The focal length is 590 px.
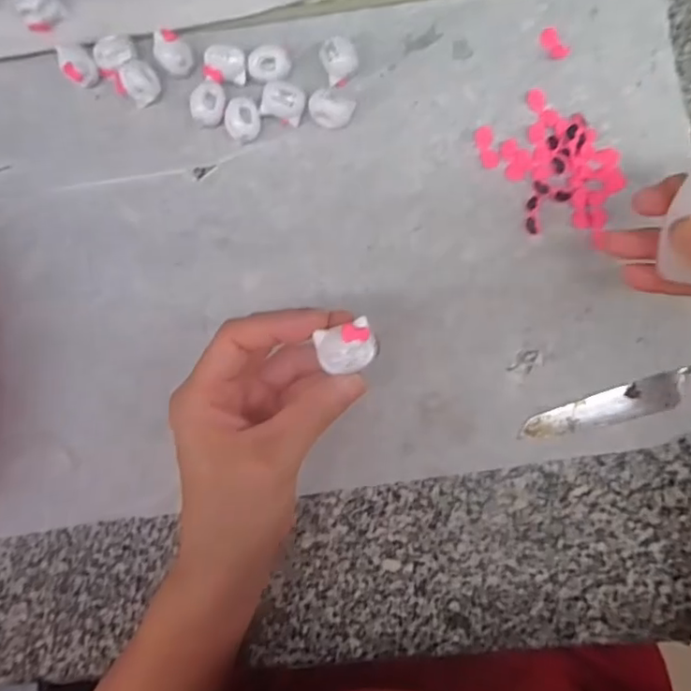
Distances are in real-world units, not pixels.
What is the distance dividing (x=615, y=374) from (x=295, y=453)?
20.8 centimetres

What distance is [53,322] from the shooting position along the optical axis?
38.3 centimetres

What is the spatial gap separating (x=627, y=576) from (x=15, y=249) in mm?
430

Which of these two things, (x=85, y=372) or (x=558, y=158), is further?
(x=85, y=372)

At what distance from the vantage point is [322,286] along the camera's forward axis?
36.0 centimetres

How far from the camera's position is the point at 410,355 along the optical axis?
1.167 feet

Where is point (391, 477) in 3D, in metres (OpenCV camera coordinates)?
(0.028, 0.080, 0.359)

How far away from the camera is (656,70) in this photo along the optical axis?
34.8cm

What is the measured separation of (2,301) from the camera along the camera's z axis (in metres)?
0.387

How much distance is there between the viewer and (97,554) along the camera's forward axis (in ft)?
1.231

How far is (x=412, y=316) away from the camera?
35.6cm

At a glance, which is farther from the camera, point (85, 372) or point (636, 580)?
point (85, 372)

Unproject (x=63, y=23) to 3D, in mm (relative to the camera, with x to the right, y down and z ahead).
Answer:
(-173, -197, 363)

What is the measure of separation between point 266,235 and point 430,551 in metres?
0.217

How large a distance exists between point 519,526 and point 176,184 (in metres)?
0.298

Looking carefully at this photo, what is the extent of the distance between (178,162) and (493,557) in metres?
0.312

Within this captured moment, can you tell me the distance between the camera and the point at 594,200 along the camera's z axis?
0.347 meters

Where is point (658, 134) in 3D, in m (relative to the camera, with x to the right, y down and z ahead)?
(0.184, -0.124, 0.348)

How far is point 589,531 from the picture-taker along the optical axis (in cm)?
34.9

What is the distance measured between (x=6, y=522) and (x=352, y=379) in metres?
0.273

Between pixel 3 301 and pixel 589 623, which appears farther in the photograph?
pixel 3 301
